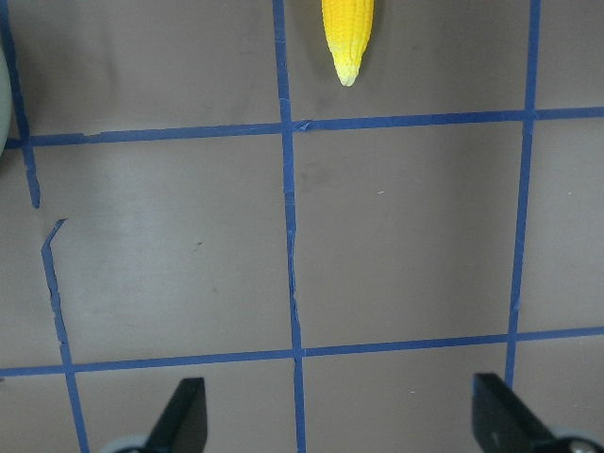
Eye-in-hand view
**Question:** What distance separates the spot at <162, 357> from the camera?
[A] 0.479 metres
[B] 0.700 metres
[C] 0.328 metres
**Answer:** [A]

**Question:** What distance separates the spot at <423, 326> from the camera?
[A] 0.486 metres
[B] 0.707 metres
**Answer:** [A]

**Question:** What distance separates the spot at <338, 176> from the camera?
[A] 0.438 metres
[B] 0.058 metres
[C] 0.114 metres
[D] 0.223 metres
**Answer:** [A]

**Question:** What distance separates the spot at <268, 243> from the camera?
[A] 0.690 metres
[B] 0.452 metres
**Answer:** [B]

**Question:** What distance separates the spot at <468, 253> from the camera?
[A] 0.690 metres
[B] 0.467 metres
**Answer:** [B]

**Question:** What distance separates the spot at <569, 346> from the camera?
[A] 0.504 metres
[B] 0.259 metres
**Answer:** [A]

